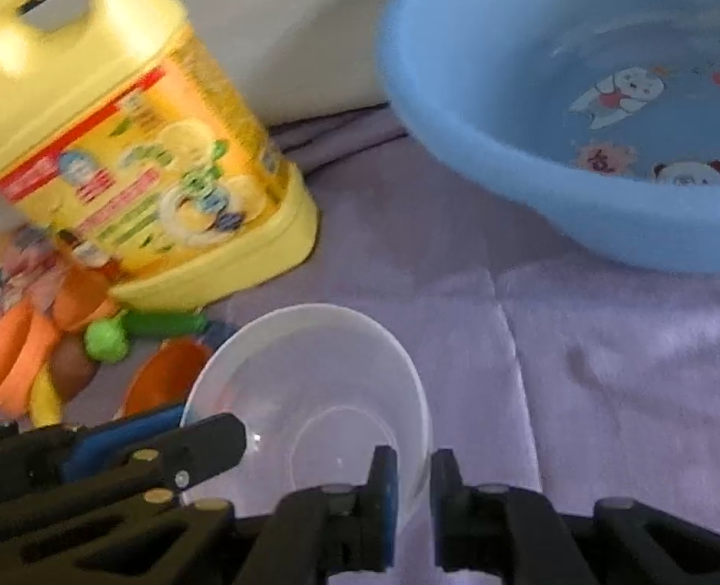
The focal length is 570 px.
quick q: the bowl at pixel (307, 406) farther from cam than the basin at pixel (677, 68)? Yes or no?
No.
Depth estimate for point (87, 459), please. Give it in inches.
Roughly 6.2 inches.
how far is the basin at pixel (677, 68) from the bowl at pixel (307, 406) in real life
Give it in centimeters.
Around 27.7 centimeters, point to point.
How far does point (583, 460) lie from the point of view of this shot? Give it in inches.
About 7.8 inches.
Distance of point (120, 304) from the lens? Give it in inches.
Looks like 14.9 inches.
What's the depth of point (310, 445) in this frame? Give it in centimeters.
Approximately 18.0 centimeters.
